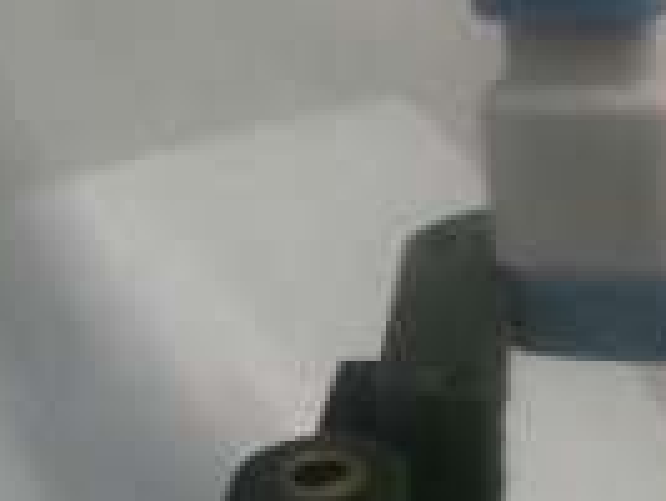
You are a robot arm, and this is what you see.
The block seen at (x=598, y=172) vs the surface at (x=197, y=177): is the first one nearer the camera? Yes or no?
yes
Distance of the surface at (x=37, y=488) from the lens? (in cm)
roughly 15.4 centimeters
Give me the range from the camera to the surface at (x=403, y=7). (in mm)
roughly 229 millimeters
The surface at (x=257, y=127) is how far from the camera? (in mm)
roughly 201 millimeters
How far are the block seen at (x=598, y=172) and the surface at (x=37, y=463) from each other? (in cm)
roughly 9.7 centimeters
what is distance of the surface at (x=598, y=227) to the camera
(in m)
roughly 0.092 meters
